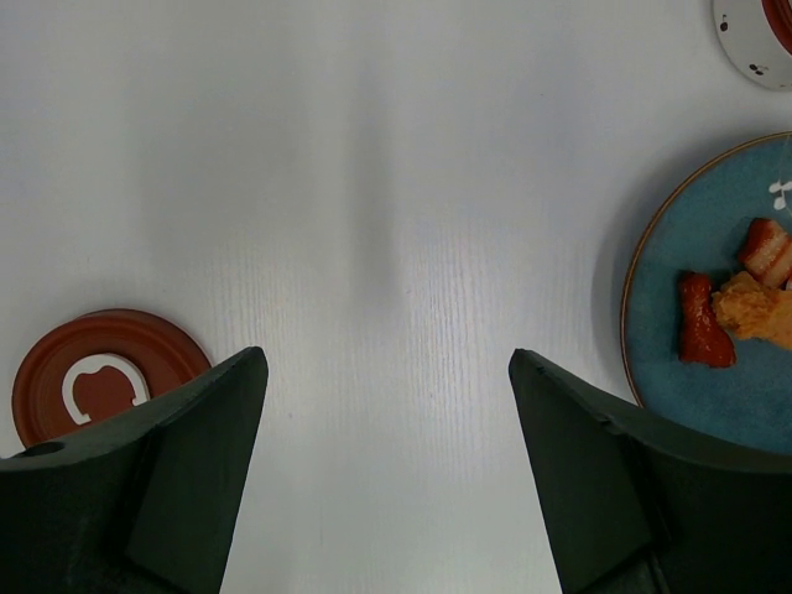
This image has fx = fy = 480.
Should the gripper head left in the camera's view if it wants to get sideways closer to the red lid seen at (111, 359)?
yes
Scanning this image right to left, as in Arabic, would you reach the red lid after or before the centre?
after
